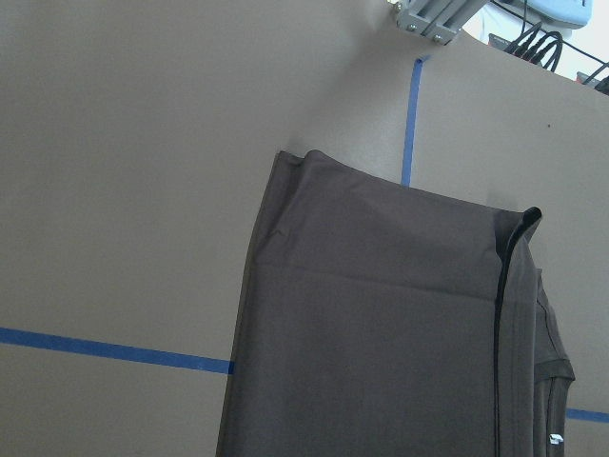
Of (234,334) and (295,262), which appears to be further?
(295,262)

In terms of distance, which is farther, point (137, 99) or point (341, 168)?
point (341, 168)

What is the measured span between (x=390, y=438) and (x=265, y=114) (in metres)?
0.309

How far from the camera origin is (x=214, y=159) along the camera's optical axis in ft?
1.273

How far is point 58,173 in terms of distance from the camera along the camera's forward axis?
0.344m

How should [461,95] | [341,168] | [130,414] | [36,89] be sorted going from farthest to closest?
1. [461,95]
2. [341,168]
3. [36,89]
4. [130,414]

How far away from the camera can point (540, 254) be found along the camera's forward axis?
1.594 feet

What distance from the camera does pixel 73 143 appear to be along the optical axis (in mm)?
353

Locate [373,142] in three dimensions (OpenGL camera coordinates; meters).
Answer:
(0.069, 0.089, -0.446)

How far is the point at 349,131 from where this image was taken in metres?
0.439

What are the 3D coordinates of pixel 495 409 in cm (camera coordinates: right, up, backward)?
(18.1, -17.0, -42.0)

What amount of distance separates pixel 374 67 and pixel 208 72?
0.572ft

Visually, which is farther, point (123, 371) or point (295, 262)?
point (295, 262)

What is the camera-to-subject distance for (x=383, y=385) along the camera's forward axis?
39.0 cm

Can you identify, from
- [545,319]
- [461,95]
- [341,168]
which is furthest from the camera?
[461,95]

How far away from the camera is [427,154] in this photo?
1.525ft

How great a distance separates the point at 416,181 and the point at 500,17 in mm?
409

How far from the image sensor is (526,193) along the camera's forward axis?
1.634ft

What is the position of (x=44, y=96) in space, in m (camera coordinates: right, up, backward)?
(-0.209, 0.108, -0.353)

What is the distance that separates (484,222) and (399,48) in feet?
0.687

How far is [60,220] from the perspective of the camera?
1.108ft

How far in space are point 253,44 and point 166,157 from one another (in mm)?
144

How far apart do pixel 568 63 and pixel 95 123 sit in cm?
66.3
